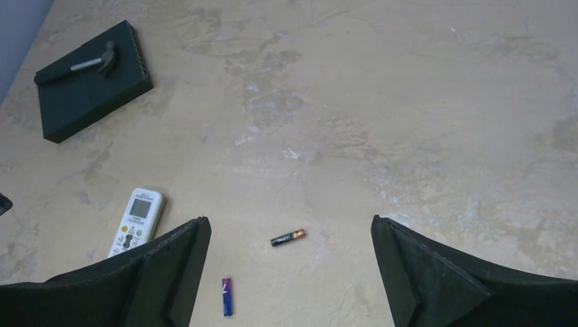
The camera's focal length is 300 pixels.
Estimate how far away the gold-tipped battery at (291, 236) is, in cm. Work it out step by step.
Real size ≈ 4.3 cm
Edges: (271, 243), (304, 232)
Apparent size = sqrt((304 - 271)^2 + (243 - 232)^2) = 35 px
Depth = focal length * real size / apparent size = 300 * 4.3 / 35 = 36.9 cm
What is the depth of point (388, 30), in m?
0.436
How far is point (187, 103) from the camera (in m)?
0.477
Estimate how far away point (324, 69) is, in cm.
43.9
